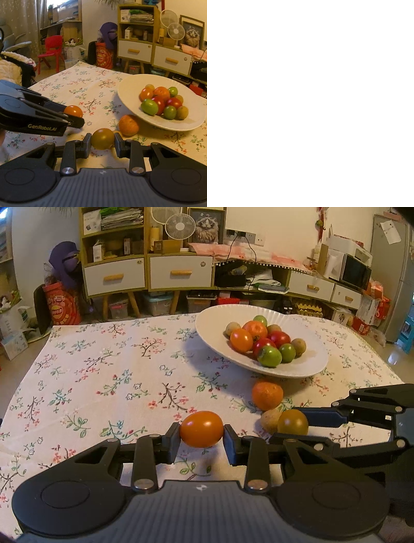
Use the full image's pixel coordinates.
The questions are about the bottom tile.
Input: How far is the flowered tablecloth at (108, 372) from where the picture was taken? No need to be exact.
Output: approx. 24 centimetres
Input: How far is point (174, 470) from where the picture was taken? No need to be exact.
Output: approx. 16 centimetres
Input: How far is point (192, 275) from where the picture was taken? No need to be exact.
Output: approx. 100 centimetres
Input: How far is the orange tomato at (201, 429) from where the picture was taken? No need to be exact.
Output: approx. 14 centimetres
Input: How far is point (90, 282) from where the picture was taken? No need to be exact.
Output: approx. 88 centimetres
